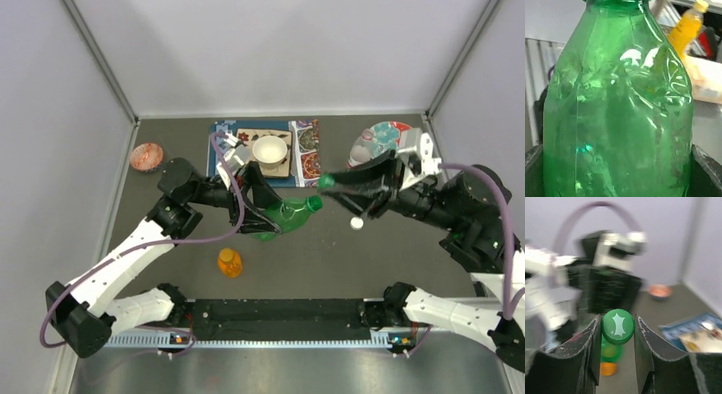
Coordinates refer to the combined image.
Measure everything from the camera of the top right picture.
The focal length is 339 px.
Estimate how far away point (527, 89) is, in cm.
69.6
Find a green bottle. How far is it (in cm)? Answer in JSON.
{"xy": [618, 84], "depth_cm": 11.4}
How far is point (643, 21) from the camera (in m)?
0.127
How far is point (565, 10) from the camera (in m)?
0.776
